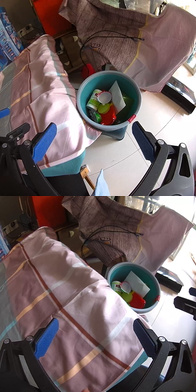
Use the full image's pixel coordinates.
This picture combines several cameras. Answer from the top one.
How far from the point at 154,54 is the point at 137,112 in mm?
370

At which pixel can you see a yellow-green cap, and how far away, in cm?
(105,109), 38.0 cm

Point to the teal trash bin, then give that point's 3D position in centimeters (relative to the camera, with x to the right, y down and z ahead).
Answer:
(80,96), at (-6.5, -0.5, 34.7)

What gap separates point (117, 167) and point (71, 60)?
935mm

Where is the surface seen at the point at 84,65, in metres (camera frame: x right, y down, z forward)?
(-0.121, -0.293, 0.810)

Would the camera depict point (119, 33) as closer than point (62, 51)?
Yes

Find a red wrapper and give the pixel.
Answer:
(108, 117)

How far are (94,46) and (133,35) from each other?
244mm

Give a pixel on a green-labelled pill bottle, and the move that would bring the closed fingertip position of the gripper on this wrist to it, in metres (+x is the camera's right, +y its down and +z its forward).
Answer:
(93, 101), offset (-0.014, -0.022, 0.267)

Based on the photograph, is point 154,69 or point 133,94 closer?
point 133,94

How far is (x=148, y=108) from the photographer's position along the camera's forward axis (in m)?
0.730

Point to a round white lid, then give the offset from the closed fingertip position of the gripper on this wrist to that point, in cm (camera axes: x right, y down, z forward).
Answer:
[105,97], offset (3.4, -3.8, 26.4)

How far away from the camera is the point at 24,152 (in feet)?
0.158

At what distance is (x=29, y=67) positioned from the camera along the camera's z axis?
0.355 metres

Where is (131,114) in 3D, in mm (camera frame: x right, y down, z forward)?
(123, 62, 325)

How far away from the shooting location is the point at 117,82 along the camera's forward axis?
1.318 feet

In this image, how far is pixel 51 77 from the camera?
0.278 m

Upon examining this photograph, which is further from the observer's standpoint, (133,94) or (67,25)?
(67,25)

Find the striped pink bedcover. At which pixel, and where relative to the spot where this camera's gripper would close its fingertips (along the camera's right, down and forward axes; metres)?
[35, 90], offset (-0.231, -0.063, 0.162)

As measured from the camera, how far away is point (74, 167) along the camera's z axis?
0.176 m

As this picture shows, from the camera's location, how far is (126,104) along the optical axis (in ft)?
1.141

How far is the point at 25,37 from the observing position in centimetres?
59.1

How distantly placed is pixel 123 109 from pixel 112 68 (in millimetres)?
198
